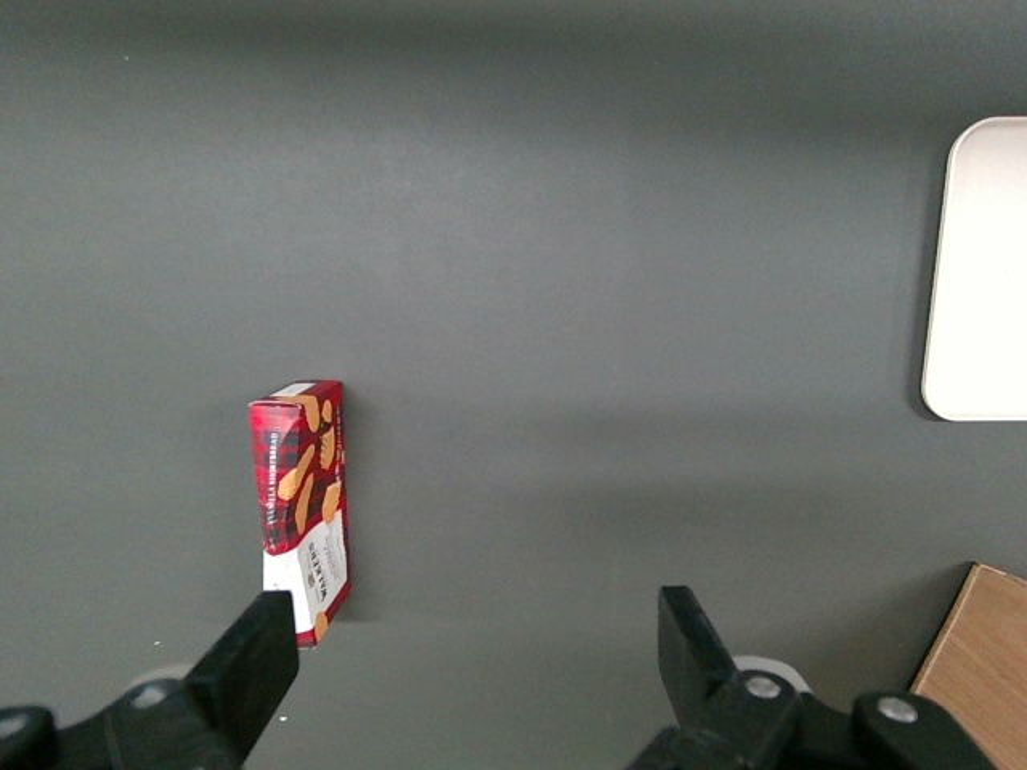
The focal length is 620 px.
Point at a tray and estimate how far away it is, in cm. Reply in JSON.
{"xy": [979, 273], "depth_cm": 53.3}
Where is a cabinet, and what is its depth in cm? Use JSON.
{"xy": [982, 676], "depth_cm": 52.9}
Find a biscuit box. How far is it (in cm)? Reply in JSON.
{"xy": [300, 510], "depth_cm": 47.0}
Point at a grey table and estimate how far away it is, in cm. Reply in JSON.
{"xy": [610, 241], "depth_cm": 52.5}
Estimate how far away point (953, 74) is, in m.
0.507
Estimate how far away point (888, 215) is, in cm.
52.5
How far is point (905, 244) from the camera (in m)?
0.530
